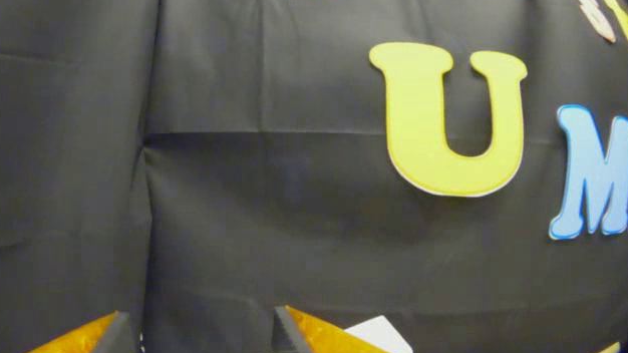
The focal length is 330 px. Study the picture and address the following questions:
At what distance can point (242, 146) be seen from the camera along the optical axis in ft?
2.282

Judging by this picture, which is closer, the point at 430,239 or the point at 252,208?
the point at 430,239

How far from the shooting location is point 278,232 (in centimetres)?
67.6

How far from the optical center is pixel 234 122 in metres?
0.702

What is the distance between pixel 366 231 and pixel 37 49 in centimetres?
79.5

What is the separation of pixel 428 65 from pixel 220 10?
547 mm

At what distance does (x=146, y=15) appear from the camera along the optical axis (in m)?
0.710

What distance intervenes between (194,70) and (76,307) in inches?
28.46

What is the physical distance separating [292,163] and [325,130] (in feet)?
0.344

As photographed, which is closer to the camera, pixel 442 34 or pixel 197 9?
pixel 442 34

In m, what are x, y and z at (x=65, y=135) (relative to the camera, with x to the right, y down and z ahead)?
(-0.496, -0.100, 0.504)

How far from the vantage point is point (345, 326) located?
25.45 inches

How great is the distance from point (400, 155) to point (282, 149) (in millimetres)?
248

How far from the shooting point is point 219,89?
2.340 feet

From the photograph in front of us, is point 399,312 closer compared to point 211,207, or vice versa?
point 399,312

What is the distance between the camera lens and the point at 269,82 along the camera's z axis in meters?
0.690

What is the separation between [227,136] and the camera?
70.3cm

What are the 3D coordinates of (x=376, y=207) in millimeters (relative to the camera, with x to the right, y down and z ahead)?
(129, 67, 639)

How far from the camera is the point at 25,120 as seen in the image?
409mm

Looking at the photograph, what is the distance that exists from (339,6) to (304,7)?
0.086 meters

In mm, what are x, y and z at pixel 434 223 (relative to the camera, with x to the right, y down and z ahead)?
(253, 101, 617)
